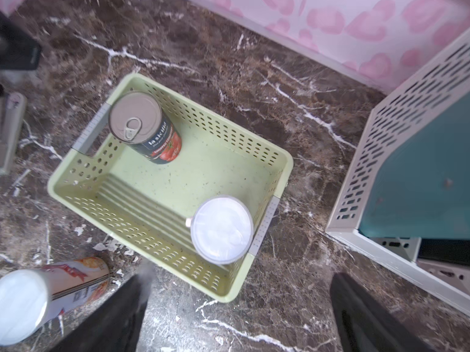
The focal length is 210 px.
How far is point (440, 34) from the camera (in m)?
0.340
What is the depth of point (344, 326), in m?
0.086
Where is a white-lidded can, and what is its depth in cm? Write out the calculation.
Pixel: (35, 295)
Opposite edges: (28, 269), (54, 317)
Size in the image = √((54 - 28)² + (317 - 269)²) = 55 px
True size ≈ 5.8 cm
Depth = focal length × true size / size in the image = 210 × 5.8 / 55 = 22.1 cm
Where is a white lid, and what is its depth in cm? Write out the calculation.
Pixel: (222, 224)
Opposite edges: (192, 239), (252, 221)
Size in the image = √((252 - 192)² + (239 - 221)²) = 63 px
True size ≈ 6.5 cm
Depth = focal length × true size / size in the image = 210 × 6.5 / 63 = 21.7 cm
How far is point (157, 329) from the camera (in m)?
0.318
